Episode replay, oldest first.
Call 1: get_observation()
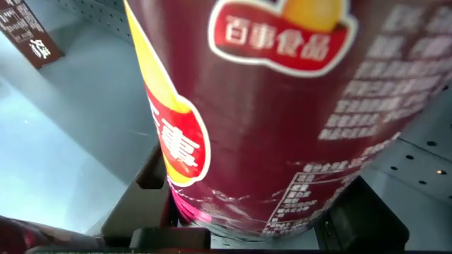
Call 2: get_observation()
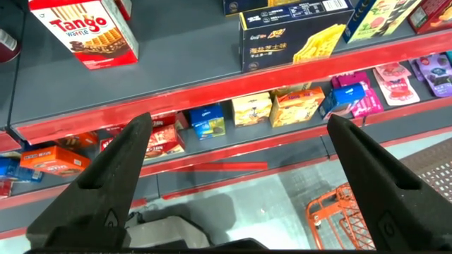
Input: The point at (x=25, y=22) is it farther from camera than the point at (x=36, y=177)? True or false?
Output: False
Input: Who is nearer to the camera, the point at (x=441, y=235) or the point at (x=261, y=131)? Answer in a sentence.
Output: Of the point at (x=261, y=131) and the point at (x=441, y=235), the one nearer the lens is the point at (x=441, y=235).
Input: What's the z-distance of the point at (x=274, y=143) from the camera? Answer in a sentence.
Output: In this image, the depth of the point at (x=274, y=143) is roughly 31.5 inches.
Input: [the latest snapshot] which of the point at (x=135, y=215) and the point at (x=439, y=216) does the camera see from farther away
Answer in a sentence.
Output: Of the point at (x=135, y=215) and the point at (x=439, y=216), the camera is farther from the point at (x=135, y=215).
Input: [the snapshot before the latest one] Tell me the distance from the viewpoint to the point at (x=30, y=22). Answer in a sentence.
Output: Relative to the camera, the point at (x=30, y=22) sits at a depth of 12.0 inches.
